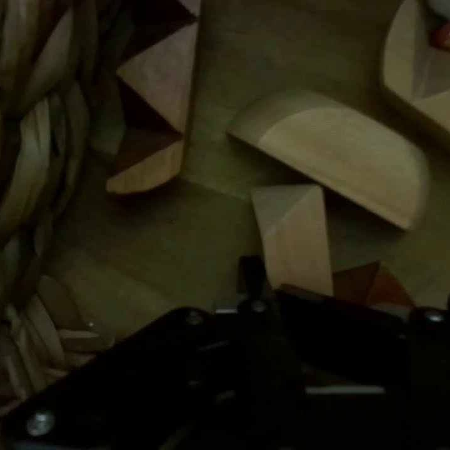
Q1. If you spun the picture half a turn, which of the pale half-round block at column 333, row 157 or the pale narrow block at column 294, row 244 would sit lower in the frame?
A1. The pale half-round block

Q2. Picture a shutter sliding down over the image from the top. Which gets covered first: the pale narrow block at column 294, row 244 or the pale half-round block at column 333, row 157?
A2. The pale half-round block

